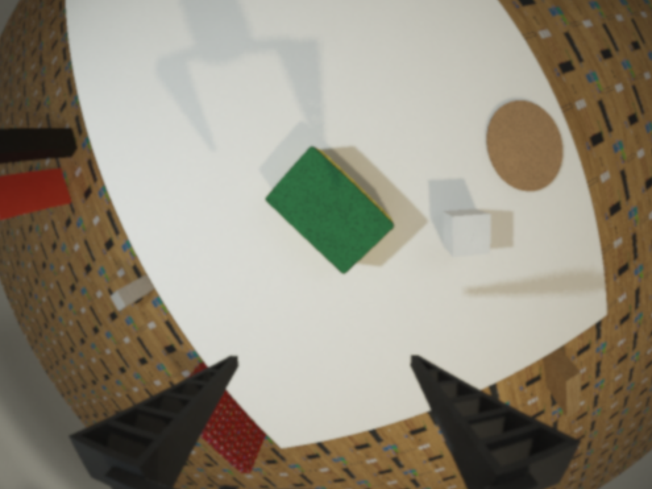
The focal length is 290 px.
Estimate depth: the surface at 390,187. 259 mm.
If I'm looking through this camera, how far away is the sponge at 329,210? 238 mm.
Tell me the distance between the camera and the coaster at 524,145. 221 mm.
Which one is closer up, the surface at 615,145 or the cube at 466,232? The cube at 466,232.
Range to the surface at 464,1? 195 mm.
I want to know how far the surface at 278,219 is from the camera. 283 mm.
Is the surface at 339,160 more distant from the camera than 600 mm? No.
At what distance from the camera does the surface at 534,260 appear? 250 mm.
